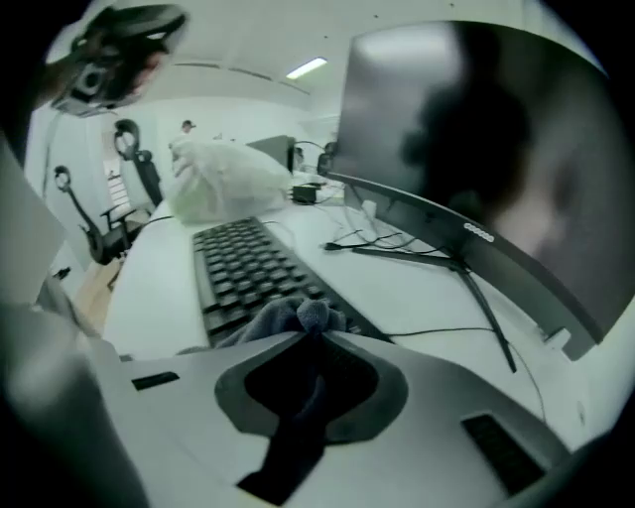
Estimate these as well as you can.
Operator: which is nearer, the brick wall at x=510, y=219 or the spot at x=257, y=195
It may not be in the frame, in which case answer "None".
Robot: None
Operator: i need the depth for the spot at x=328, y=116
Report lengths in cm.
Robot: 306.2
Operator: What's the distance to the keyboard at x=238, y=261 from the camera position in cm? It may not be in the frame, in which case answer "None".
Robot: 18.0
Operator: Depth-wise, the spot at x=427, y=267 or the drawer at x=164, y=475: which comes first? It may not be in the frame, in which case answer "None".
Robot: None
